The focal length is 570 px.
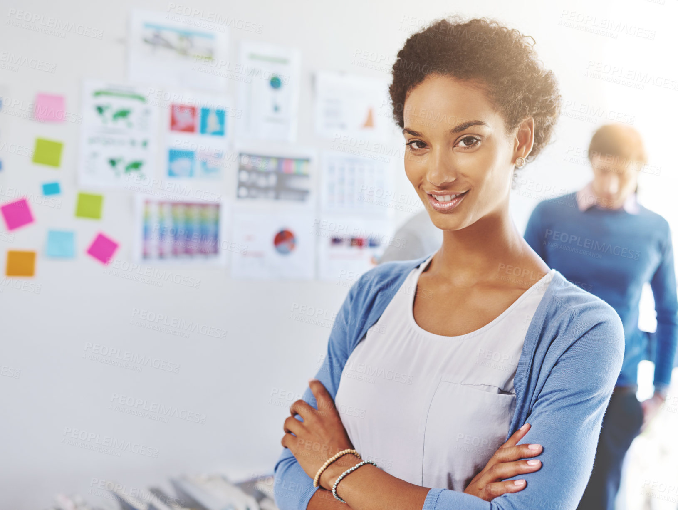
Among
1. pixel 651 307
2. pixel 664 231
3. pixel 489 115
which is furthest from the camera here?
pixel 651 307

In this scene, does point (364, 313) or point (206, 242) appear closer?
point (364, 313)

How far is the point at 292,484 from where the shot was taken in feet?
3.45

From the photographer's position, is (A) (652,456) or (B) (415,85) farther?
(A) (652,456)

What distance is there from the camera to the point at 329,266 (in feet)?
8.06

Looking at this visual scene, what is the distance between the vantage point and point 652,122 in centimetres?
263

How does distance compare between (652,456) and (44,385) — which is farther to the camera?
(652,456)

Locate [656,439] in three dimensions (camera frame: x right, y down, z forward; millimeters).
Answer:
(1472, 858, 2635)

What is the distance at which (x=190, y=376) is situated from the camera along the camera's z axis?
7.25 ft

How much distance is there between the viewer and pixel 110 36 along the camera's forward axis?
2037mm

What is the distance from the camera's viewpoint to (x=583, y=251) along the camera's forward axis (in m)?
1.91

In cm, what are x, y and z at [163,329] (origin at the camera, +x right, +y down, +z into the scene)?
(-67, 28, 215)

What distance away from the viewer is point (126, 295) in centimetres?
210

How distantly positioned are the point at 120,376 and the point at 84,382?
0.40ft

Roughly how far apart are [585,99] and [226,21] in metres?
1.72

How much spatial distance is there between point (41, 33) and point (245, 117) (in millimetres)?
752

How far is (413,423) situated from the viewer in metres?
0.96

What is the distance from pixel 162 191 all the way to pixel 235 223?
307mm

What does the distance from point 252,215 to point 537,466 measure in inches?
66.4

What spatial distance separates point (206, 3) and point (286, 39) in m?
0.34

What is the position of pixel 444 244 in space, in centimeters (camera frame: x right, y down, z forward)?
(21, -2, 113)

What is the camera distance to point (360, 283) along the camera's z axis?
1.20m

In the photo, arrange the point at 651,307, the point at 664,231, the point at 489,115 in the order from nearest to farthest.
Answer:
the point at 489,115 < the point at 664,231 < the point at 651,307
